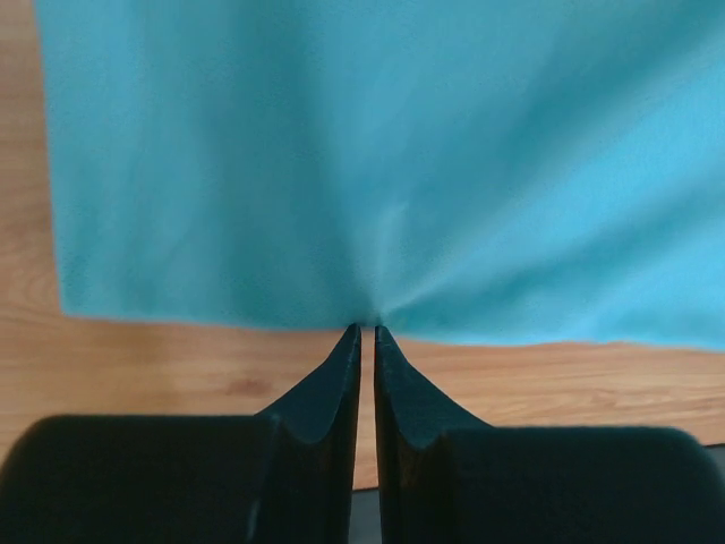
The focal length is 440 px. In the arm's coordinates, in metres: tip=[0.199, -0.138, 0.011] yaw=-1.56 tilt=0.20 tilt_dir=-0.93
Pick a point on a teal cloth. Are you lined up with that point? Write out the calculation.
Teal cloth: at (457, 170)
Going straight down, the gripper lands at: (364, 325)
Gap right in the picture ≈ 0.025 m
Gap up in the picture ≈ 0.057 m
Picture right, in the arm's axes = (cos(yaw), sin(yaw)) = (cos(-1.56), sin(-1.56)) = (0.011, -1.000)
Picture up, in the arm's axes = (-sin(yaw), cos(yaw)) = (1.000, 0.011)
Move = gap right * picture right + gap up * picture up = 0.025 * (0.011, -1.000) + 0.057 * (1.000, 0.011) = (0.057, -0.024) m
Goal = tip + move = (0.199, -0.138) + (0.057, -0.024) = (0.256, -0.162) m
Distance to move = sqrt(0.057^2 + (-0.024)^2) = 0.062 m
Lined up (within 0.02 m)? 0.062 >= 0.02, so no
